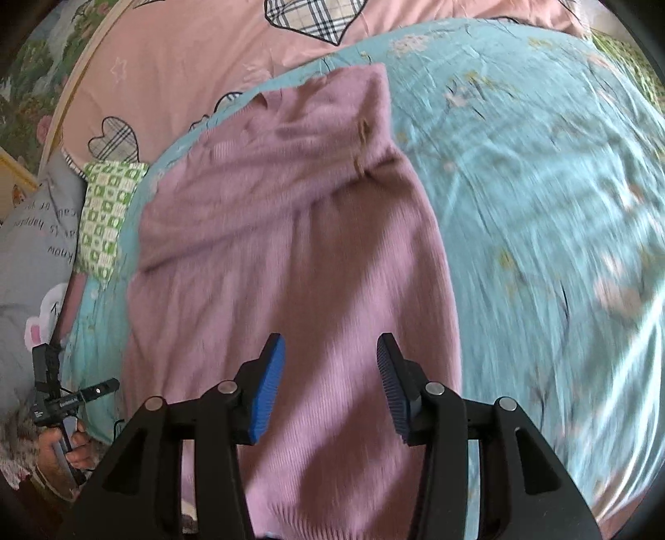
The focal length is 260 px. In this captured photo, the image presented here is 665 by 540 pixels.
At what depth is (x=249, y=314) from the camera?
23.7 centimetres

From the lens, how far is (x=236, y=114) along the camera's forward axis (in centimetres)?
36.1

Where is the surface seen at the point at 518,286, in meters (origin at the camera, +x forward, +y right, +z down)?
(0.133, 0.120, 0.007)

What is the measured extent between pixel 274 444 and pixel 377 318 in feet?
0.40

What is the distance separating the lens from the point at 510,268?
0.14 metres

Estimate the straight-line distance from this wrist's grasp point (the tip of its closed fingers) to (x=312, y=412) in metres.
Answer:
0.07

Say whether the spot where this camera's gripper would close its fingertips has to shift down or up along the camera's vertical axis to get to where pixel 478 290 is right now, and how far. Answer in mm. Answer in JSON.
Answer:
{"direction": "up", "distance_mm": 27}

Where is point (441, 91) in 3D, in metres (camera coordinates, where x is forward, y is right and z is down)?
(0.218, 0.127, -0.212)

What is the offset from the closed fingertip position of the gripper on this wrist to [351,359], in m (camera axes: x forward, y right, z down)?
(0.037, 0.013, 0.019)

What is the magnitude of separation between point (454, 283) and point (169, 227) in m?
0.40

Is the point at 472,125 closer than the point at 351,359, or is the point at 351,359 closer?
the point at 351,359

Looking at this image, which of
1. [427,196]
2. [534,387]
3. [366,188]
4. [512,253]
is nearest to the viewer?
[534,387]

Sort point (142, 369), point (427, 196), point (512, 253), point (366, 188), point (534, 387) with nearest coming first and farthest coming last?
1. point (534, 387)
2. point (512, 253)
3. point (427, 196)
4. point (366, 188)
5. point (142, 369)

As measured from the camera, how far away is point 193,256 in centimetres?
30.3

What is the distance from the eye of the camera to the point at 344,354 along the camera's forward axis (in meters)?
0.17

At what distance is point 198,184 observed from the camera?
0.35m

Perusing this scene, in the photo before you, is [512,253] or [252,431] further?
[512,253]

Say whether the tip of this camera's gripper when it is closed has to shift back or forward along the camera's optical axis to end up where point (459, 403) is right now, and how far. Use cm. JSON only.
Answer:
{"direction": "back", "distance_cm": 6.4}

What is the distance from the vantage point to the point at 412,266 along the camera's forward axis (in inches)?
6.73

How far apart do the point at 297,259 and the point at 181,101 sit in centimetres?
46.9

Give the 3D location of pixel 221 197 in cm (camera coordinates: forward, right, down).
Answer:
(30.9, -14.5, -10.4)

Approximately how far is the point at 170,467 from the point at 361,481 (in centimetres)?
12.9

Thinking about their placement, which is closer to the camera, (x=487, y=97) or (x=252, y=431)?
(x=252, y=431)

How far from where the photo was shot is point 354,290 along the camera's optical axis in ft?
0.61

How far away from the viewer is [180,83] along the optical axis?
336 mm

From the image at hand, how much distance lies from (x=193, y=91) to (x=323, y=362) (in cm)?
54.8

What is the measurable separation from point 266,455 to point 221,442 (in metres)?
0.14
